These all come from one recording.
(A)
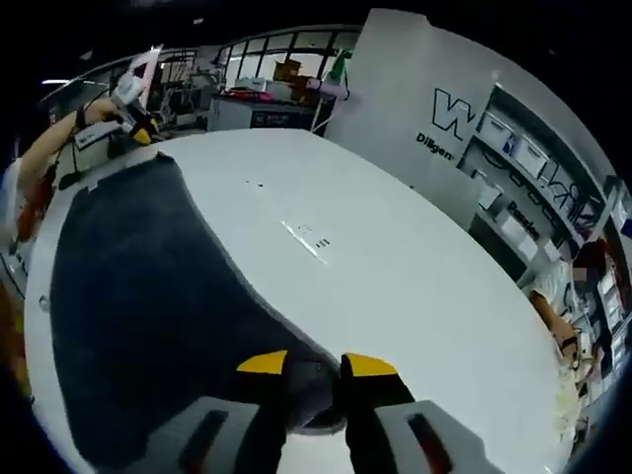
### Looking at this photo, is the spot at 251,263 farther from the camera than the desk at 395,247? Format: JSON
{"estimate": false}

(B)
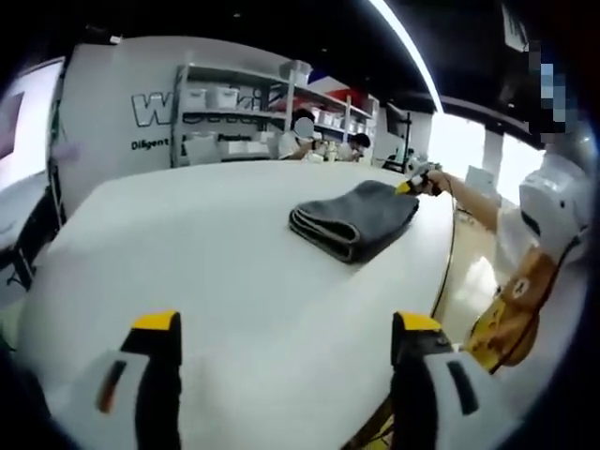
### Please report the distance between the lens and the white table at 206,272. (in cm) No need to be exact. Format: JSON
{"estimate_cm": 23}

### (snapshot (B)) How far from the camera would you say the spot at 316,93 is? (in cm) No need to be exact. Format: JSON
{"estimate_cm": 270}

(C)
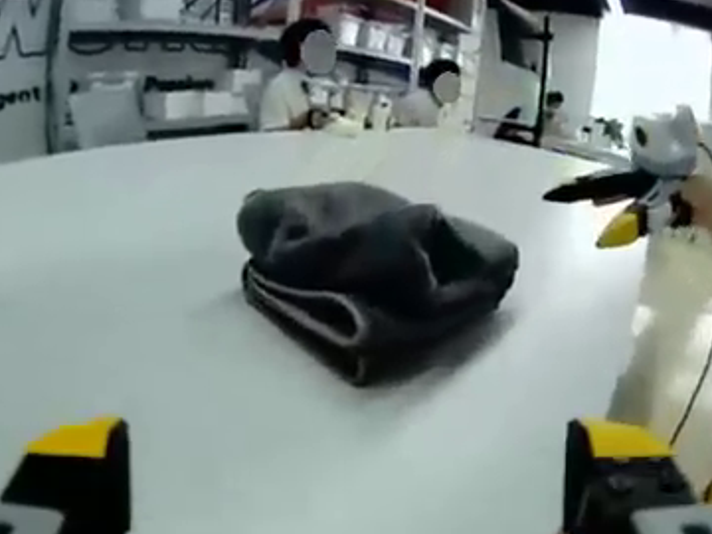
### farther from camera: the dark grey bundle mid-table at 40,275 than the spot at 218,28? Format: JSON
{"estimate": false}

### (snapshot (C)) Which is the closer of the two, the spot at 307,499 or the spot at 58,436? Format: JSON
{"estimate": "spot at 58,436"}

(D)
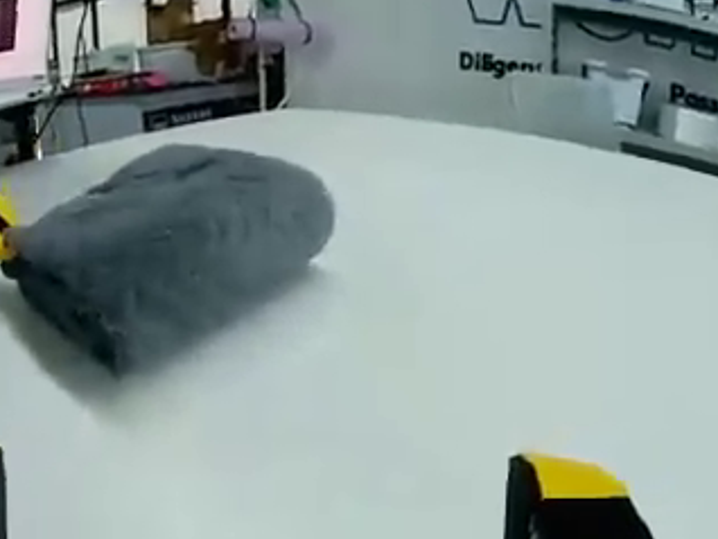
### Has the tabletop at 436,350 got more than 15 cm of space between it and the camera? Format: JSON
{"estimate": true}

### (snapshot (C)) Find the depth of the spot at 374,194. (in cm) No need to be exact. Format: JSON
{"estimate_cm": 37}

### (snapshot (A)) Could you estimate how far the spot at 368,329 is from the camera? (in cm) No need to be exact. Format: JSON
{"estimate_cm": 26}

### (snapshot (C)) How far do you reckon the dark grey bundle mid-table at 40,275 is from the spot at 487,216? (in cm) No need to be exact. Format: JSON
{"estimate_cm": 59}

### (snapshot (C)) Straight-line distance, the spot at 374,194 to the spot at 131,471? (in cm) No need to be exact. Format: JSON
{"estimate_cm": 29}

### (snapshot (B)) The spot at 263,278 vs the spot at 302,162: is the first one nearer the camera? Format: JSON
{"estimate": true}

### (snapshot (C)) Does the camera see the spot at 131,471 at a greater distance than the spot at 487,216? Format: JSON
{"estimate": false}

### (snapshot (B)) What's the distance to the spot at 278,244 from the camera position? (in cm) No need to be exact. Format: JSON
{"estimate_cm": 31}

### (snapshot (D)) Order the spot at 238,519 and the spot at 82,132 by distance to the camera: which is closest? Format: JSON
{"estimate": "spot at 238,519"}

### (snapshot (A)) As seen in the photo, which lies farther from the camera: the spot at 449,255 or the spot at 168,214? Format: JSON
{"estimate": "spot at 449,255"}

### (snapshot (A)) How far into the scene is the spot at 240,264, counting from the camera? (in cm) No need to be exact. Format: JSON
{"estimate_cm": 28}

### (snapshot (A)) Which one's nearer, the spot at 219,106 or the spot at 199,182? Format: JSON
{"estimate": "spot at 199,182"}

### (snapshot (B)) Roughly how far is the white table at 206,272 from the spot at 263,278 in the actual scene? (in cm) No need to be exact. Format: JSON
{"estimate_cm": 7}

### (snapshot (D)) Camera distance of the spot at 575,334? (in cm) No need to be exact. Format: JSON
{"estimate_cm": 30}

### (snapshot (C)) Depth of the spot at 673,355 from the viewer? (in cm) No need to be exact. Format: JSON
{"estimate_cm": 173}

